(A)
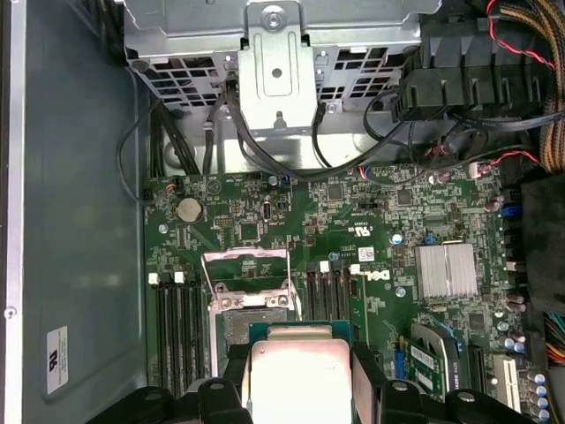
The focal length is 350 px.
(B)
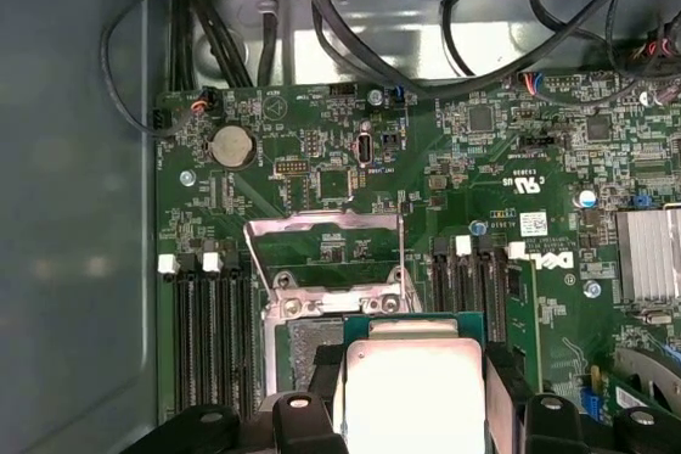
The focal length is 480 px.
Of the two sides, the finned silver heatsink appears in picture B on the right.
